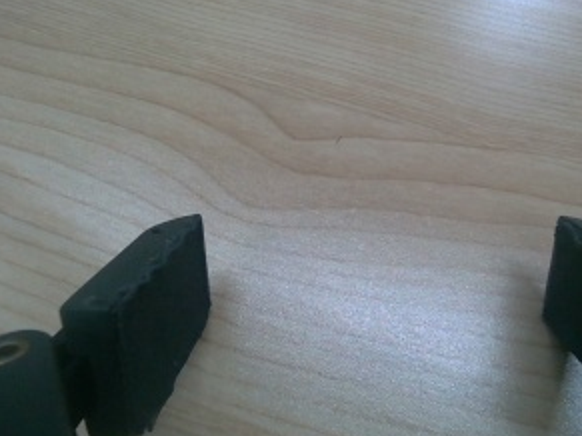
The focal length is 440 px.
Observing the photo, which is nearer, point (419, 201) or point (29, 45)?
point (419, 201)

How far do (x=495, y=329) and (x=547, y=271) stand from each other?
22 millimetres

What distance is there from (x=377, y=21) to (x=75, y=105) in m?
0.10

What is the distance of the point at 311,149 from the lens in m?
0.13

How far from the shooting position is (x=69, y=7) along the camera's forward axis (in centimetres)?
16.6

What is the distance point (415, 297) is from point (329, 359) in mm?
26

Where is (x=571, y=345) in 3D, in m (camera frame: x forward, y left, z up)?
(0.079, -0.055, -0.025)

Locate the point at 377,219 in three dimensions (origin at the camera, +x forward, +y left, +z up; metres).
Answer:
(0.117, -0.024, 0.000)

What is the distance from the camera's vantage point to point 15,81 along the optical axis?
0.15 m

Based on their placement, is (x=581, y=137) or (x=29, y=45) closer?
(x=581, y=137)

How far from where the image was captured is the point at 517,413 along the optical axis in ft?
0.31

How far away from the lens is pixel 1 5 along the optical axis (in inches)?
6.66

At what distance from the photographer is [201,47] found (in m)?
0.15

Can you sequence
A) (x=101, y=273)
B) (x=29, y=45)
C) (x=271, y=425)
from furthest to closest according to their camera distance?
(x=29, y=45) > (x=271, y=425) > (x=101, y=273)

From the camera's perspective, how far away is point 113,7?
0.16 metres

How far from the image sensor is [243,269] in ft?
0.38

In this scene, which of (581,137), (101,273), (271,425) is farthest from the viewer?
(581,137)

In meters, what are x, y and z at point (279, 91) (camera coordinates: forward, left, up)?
(0.139, 0.003, 0.040)

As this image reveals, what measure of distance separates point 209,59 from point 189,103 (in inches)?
0.75

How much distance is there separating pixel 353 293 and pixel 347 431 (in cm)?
3.2

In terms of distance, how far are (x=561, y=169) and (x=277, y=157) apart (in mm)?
83

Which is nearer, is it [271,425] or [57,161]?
[271,425]

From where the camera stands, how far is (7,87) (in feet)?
0.49
